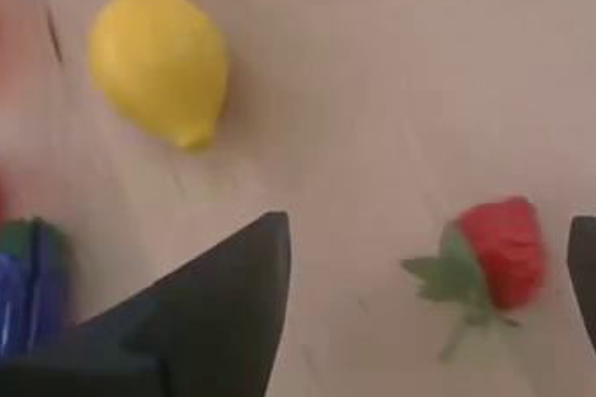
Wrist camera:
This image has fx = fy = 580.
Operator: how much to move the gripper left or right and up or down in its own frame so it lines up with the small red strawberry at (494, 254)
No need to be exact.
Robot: right: 0.02 m / down: 0.03 m
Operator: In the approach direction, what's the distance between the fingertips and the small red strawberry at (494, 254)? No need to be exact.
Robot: about 0.04 m
